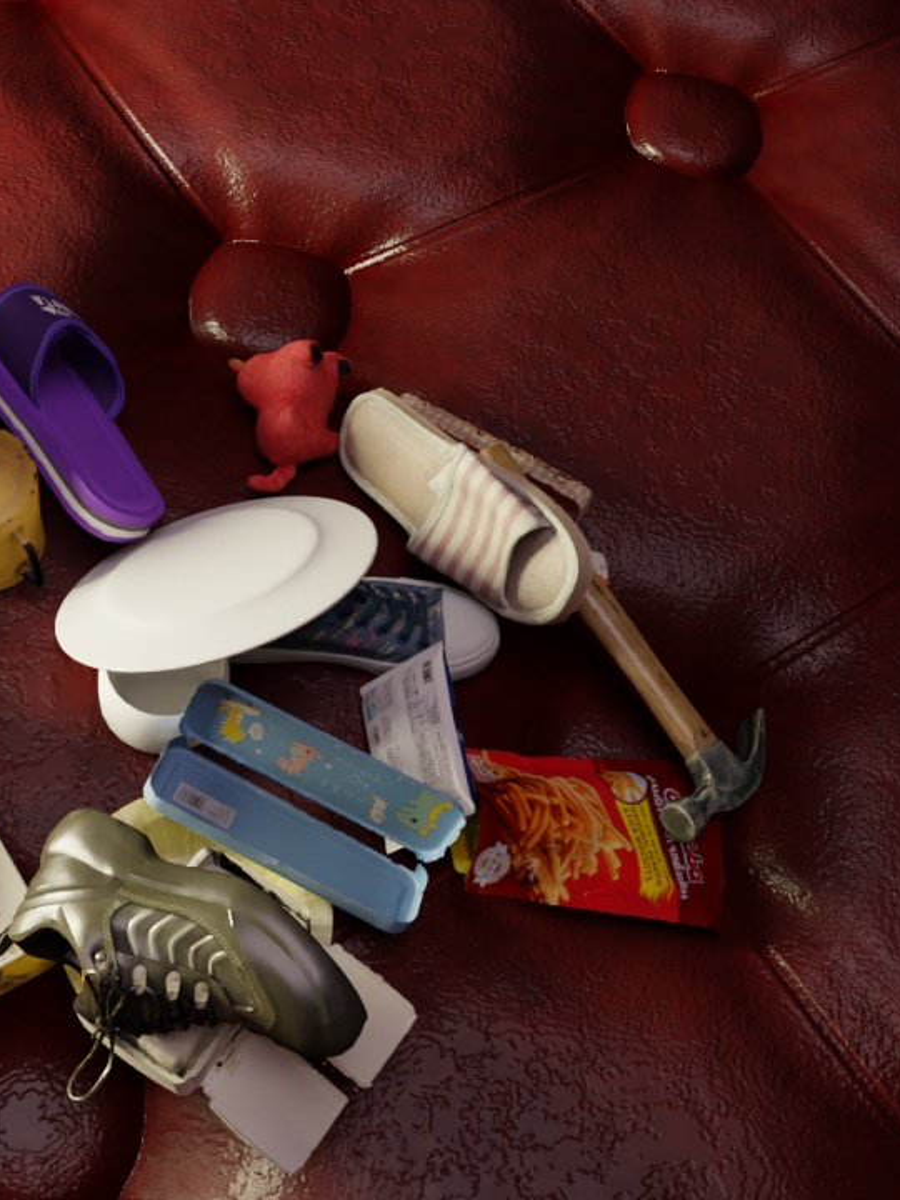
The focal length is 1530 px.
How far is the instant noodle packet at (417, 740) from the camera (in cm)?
111.3
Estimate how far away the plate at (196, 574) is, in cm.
110.8
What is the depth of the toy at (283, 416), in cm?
125.4
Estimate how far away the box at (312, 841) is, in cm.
104.0
